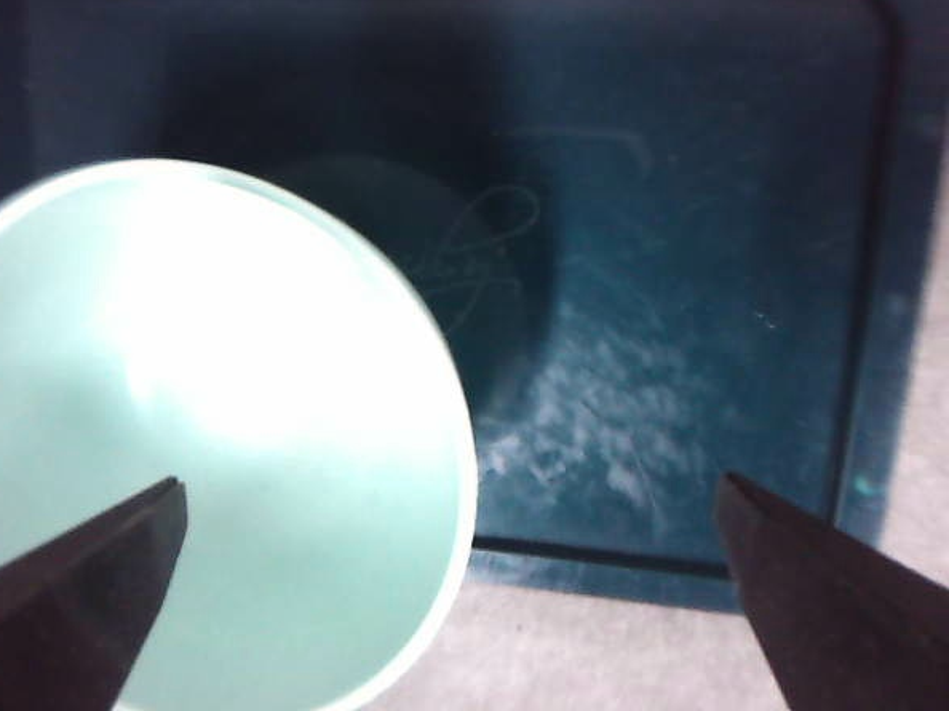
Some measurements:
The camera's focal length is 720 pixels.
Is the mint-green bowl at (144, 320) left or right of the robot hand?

Left

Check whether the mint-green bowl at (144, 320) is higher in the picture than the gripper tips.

Yes

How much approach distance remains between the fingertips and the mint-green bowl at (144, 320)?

6.4 centimeters

